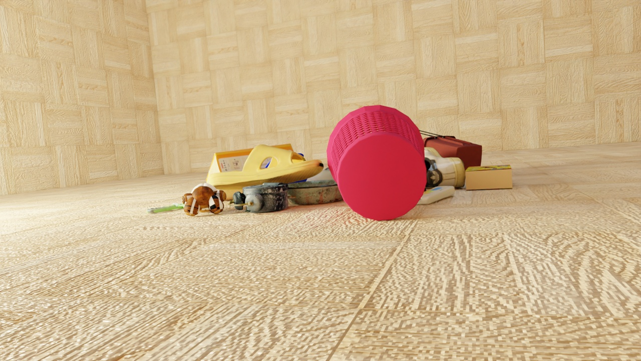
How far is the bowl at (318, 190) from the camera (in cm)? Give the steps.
Edges: (287, 193), (339, 190)
True size across the view ≈ 10.9 cm
Apparent size = √((339 - 287)² + (193 - 190)²) = 52 px
Focal length ≈ 460 px
Distance from the camera = focal length · true size / apparent size = 460 · 10.9 / 52 = 96.4 cm
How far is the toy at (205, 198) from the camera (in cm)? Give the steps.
Edges: (182, 199), (226, 199)
True size across the view ≈ 8.8 cm
Apparent size = 226 - 182 = 44 px
Distance from the camera = focal length · true size / apparent size = 460 · 8.8 / 44 = 92.0 cm
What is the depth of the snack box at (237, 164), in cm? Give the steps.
Edges: (211, 161), (292, 151)
True size across the view ≈ 20.4 cm
Apparent size = √((292 - 211)² + (161 - 151)²) = 82 px
Distance from the camera = focal length · true size / apparent size = 460 · 20.4 / 82 = 114.4 cm
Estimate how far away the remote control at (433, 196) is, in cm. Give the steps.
Edges: (418, 201), (455, 190)
True size across the view ≈ 7.1 cm
Apparent size = √((455 - 418)² + (201 - 190)²) = 39 px
Distance from the camera = focal length · true size / apparent size = 460 · 7.1 / 39 = 83.7 cm
